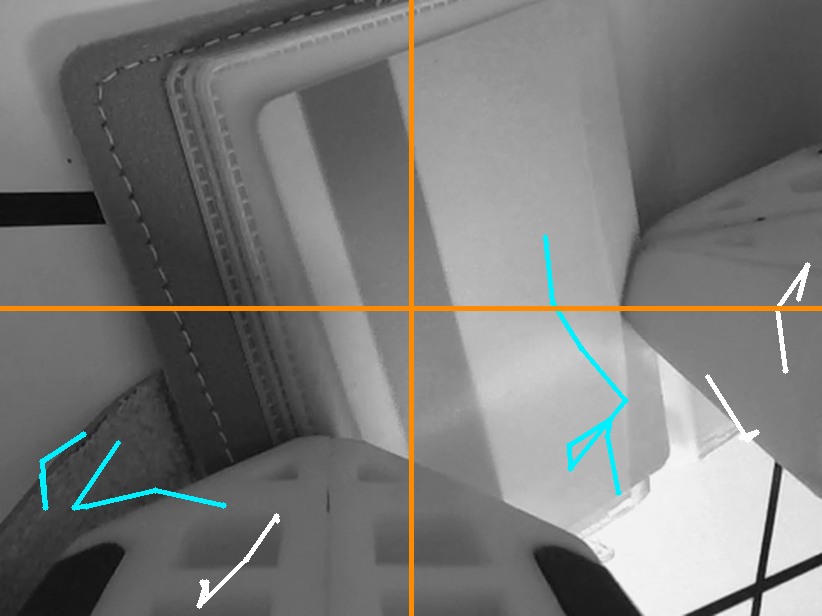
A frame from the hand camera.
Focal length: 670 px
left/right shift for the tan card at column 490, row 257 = 0.9 inches right
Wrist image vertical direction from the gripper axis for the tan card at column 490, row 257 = up
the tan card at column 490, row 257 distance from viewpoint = 3.7 inches
